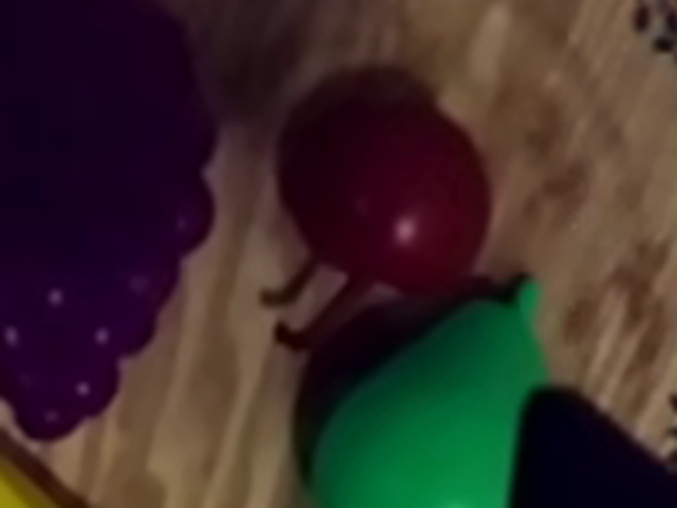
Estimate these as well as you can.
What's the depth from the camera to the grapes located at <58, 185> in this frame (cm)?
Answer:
22.7
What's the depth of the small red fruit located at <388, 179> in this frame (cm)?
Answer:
26.0
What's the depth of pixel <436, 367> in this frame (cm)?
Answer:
28.3
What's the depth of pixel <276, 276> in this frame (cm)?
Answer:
29.5
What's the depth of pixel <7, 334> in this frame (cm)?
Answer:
23.9
